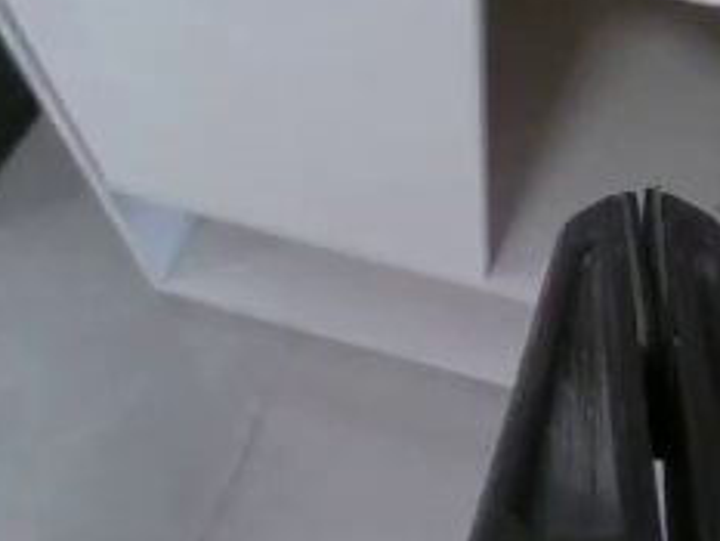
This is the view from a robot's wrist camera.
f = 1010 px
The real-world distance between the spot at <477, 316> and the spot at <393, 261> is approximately 10 cm.
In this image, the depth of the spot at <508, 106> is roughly 81 cm.
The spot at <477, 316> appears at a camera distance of 80 cm.
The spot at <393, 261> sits 75 cm from the camera.
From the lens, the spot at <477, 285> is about 75 cm away.
